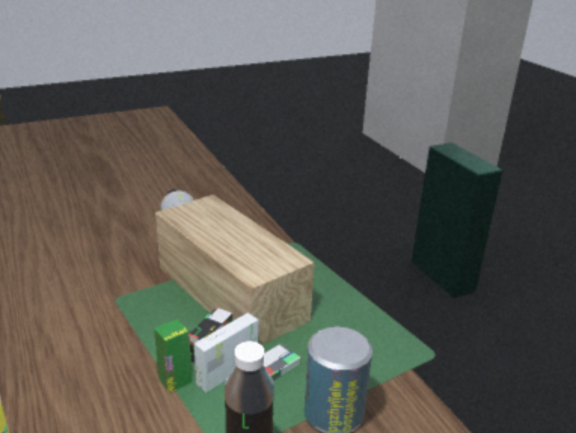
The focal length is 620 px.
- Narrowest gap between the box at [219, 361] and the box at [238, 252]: 6 mm
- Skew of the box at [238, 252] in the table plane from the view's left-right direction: 51°
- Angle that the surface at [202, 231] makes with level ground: 0°
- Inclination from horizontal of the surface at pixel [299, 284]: 90°
